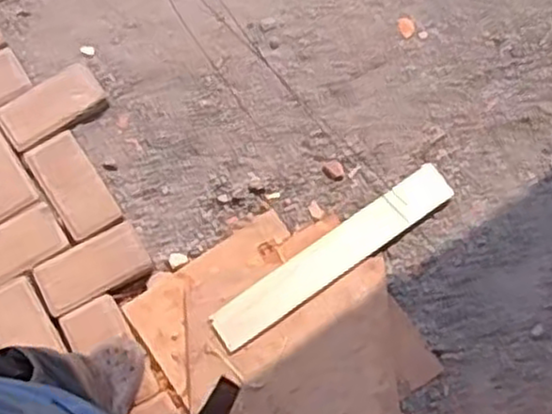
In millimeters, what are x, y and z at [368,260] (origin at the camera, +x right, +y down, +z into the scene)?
(180, 104, 1445)

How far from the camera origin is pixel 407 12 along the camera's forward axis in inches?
62.74

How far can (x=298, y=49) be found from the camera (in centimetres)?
155.4

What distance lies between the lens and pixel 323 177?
58.70 inches

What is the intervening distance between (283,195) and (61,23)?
1.935 ft

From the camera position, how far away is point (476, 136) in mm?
1530

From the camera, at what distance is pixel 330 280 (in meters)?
1.432

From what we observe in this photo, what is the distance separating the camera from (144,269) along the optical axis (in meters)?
1.401

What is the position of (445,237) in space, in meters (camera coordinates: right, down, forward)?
(0.335, 0.060, 1.467)

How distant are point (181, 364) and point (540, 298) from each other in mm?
703

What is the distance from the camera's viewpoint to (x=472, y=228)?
1477mm

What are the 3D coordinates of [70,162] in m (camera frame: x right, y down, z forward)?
(-0.403, -0.088, 1.443)

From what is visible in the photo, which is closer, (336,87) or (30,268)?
(30,268)

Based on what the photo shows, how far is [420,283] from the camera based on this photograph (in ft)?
4.731

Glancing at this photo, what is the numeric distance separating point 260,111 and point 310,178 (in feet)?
0.574

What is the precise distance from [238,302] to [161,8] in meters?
0.643

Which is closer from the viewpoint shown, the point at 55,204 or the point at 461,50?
the point at 55,204

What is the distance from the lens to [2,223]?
1.387 m

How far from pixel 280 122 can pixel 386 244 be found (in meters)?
0.327

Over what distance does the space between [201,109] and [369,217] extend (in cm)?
40.8
